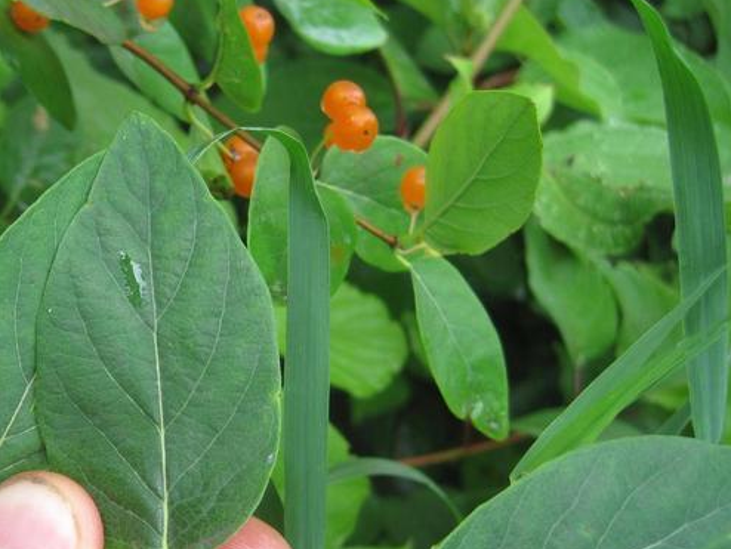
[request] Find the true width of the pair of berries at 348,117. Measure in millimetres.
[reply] 8 millimeters
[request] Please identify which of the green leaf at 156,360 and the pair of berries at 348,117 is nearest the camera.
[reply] The green leaf
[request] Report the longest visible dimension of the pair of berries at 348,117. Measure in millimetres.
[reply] 12 millimeters
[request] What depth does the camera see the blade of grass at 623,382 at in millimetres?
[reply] 216 millimeters
